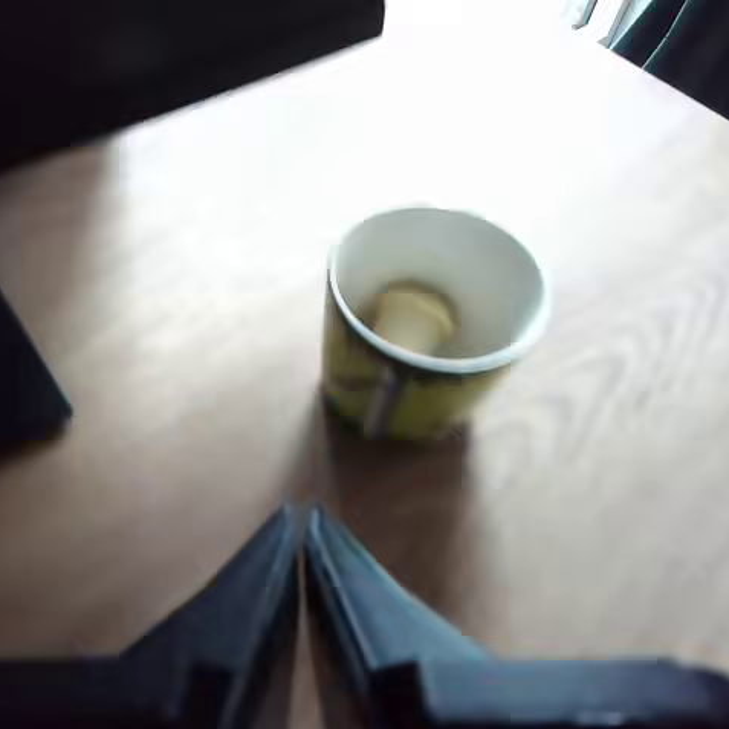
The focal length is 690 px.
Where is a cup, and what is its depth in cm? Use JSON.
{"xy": [399, 393], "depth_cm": 25.7}
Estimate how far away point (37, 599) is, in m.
0.27
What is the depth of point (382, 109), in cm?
44.0
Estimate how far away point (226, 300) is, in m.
0.35
